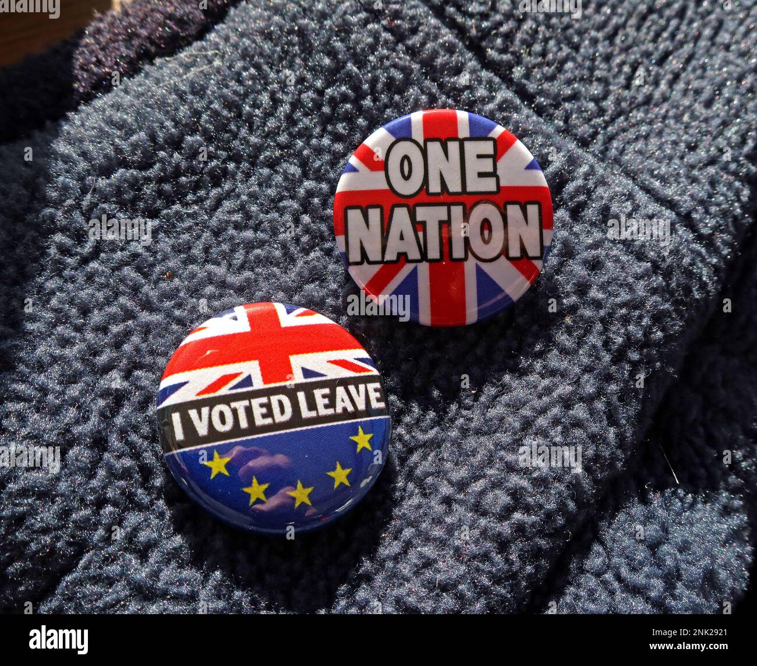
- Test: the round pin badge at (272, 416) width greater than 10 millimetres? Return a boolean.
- True
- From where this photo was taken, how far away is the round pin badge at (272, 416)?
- 4.3 inches.
